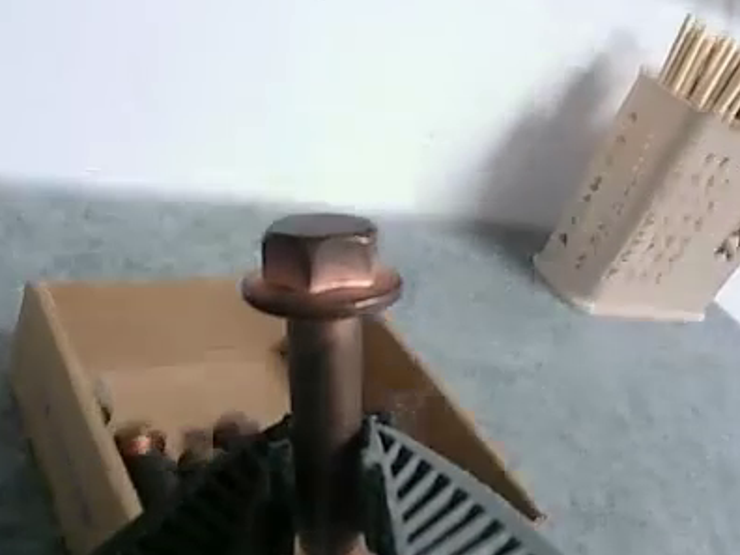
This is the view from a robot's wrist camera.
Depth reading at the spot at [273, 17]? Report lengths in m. 0.486 m
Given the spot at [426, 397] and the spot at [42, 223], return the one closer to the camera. The spot at [426, 397]
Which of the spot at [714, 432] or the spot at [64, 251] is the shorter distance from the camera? The spot at [64, 251]
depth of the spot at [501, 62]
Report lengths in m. 0.589 m
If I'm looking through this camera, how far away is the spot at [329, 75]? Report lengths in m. 0.527 m
